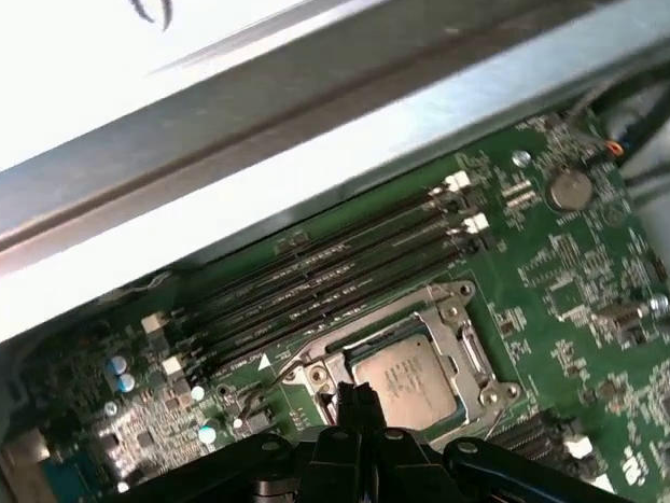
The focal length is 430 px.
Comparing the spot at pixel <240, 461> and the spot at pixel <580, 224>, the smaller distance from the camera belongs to the spot at pixel <240, 461>.
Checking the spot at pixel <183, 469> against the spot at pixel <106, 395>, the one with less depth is the spot at pixel <183, 469>.
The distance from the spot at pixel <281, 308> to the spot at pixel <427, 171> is 3.8 inches.
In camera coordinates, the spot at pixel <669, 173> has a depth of 9.1 inches.
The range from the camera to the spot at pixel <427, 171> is 8.2 inches.
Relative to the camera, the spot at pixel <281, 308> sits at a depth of 8.0 inches.
